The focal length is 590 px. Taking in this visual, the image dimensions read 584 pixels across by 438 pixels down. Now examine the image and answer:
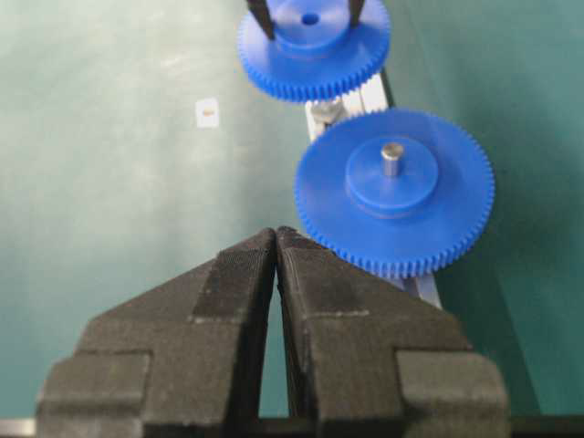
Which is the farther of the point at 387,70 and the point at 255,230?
the point at 387,70

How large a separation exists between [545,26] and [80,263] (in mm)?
410

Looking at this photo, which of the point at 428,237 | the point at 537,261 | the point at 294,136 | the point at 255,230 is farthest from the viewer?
the point at 294,136

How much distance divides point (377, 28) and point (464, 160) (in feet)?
0.312

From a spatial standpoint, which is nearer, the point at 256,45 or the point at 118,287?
the point at 256,45

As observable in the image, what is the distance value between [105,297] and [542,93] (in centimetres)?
35.2

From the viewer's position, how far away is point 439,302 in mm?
355

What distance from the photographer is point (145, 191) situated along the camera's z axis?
0.445 metres

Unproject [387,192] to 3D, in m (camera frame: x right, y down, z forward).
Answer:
(0.058, -0.021, 0.347)

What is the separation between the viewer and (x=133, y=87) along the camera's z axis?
1.667 feet

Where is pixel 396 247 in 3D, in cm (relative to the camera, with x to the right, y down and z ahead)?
(6.2, 1.2, 33.9)

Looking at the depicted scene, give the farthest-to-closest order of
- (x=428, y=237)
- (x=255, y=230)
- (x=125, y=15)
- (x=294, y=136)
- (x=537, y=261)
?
(x=125, y=15) > (x=294, y=136) > (x=255, y=230) > (x=537, y=261) > (x=428, y=237)

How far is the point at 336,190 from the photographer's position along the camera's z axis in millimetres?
364

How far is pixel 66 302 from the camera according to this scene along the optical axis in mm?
402

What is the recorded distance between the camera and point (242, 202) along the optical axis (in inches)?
16.88

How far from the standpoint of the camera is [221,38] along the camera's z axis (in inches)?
20.73

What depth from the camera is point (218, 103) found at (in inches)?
19.08

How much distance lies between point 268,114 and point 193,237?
12.2 cm

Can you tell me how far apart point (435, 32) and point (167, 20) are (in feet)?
0.799

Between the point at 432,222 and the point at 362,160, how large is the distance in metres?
0.056

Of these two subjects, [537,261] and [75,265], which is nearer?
[537,261]

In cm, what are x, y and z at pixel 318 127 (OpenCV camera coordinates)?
(2.2, -7.2, 42.9)

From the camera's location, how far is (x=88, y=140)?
481mm
